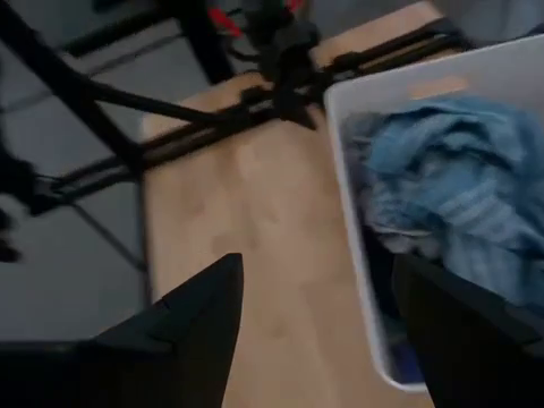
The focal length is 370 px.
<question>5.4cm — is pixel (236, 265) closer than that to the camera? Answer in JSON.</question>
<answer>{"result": false}</answer>
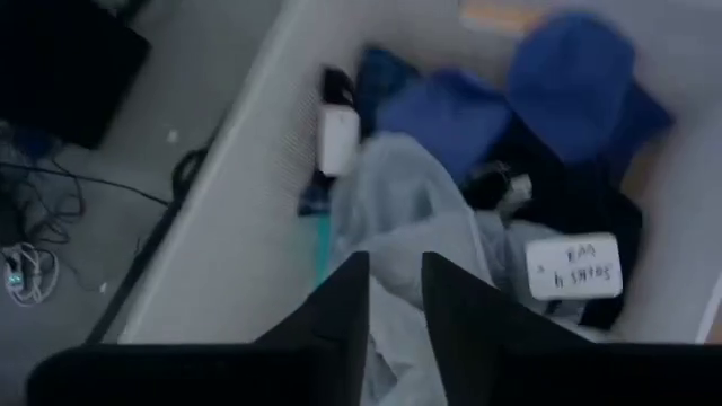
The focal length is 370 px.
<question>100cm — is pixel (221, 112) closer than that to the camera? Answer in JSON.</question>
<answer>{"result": false}</answer>
